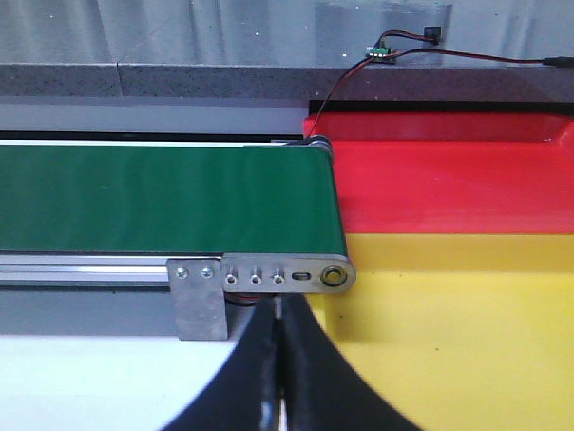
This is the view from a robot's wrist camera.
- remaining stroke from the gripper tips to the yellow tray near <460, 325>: 17.8 cm
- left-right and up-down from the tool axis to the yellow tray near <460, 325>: 12.2 cm to the right; 12.1 cm down
